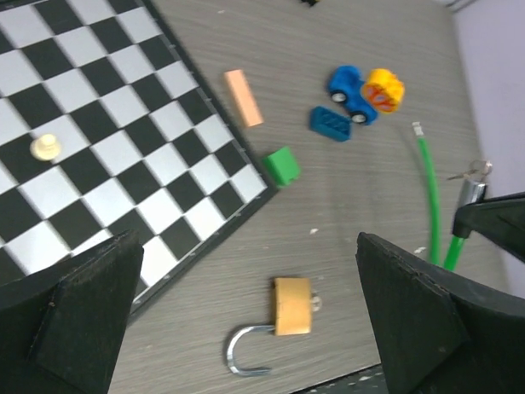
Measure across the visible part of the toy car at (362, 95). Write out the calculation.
Real span ~ 10.5 cm
Endpoints: (329, 92), (400, 99)
Apparent span = sqrt((400 - 329)**2 + (99 - 92)**2) = 71 px
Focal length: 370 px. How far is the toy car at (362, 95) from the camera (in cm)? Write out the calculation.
Distance from the camera = focal length * real span / apparent span = 370 * 10.5 / 71 = 54.7 cm
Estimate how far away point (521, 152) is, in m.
0.768
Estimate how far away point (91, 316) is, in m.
0.101
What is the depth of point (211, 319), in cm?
40.2
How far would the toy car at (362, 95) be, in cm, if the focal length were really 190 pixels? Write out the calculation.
Distance from the camera = focal length * real span / apparent span = 190 * 10.5 / 71 = 28.1 cm
